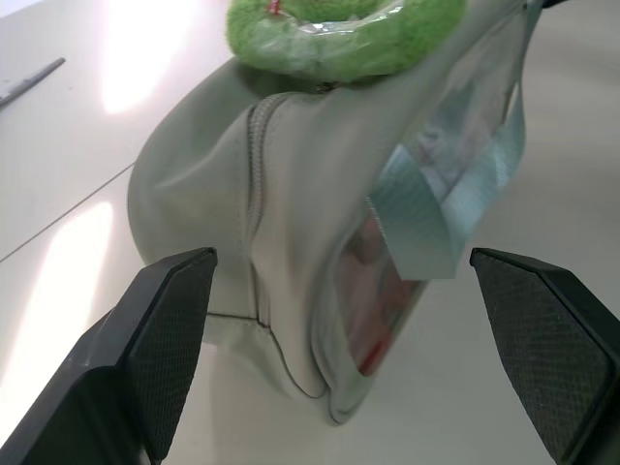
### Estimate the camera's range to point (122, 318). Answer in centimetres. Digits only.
6.6

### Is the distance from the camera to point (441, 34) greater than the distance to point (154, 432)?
Yes.

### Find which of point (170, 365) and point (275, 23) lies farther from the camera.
point (275, 23)

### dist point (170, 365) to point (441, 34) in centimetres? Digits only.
11.1

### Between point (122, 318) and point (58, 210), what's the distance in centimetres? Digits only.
29.0

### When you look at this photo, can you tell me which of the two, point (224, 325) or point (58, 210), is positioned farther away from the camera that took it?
point (58, 210)

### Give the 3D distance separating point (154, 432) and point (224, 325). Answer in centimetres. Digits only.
9.3

